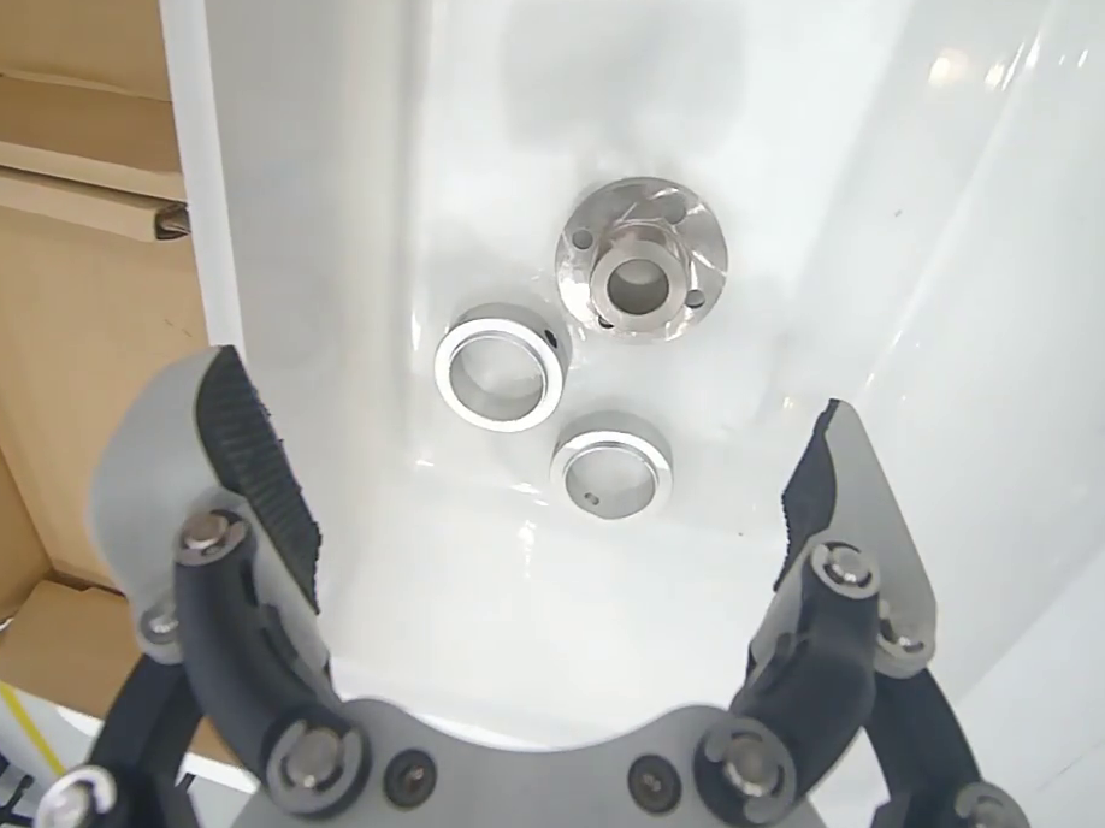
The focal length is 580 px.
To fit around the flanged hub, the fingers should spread 5.5 centimetres.
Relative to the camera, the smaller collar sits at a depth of 23.6 centimetres.
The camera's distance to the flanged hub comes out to 18.2 centimetres.
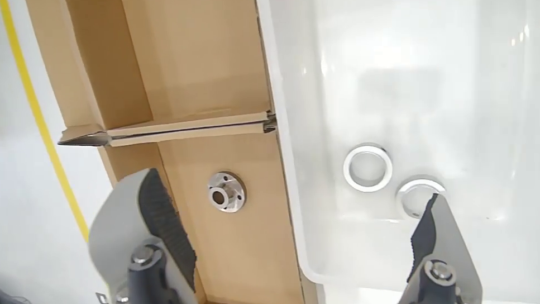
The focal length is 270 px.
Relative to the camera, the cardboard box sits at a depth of 32.8 centimetres.
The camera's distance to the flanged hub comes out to 33.6 centimetres.
